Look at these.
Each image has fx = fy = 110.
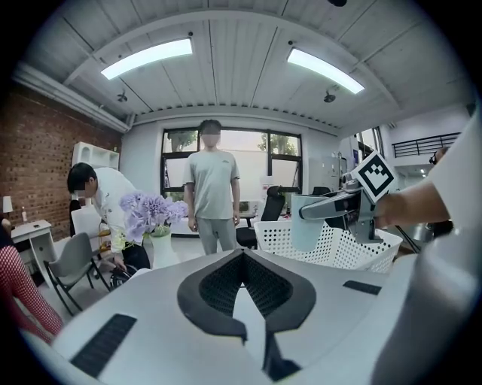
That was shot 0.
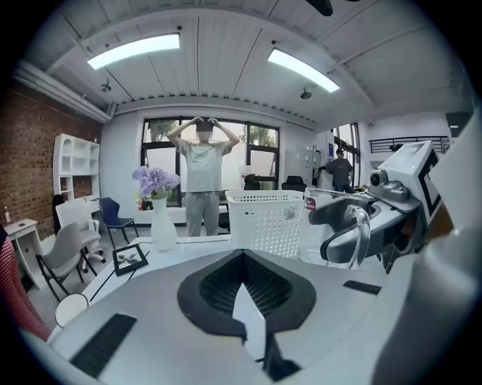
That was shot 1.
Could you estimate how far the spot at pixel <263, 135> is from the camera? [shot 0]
2.64 metres
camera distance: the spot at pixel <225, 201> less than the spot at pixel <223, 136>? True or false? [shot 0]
True
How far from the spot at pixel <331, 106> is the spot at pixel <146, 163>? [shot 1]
4.66 metres
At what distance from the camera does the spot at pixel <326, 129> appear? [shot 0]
2.42 metres
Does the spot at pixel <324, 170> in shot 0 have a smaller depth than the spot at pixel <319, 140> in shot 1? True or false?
True
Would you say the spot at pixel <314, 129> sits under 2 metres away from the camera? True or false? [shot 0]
False
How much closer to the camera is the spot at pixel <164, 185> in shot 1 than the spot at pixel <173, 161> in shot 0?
2.15 metres
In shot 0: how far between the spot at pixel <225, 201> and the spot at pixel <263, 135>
2.39 metres
